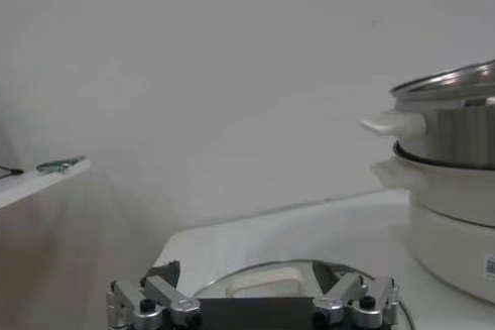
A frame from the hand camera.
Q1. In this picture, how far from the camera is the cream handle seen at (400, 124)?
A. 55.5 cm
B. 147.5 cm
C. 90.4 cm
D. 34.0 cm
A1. D. 34.0 cm

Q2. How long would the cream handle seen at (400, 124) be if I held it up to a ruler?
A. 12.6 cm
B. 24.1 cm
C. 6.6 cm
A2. C. 6.6 cm

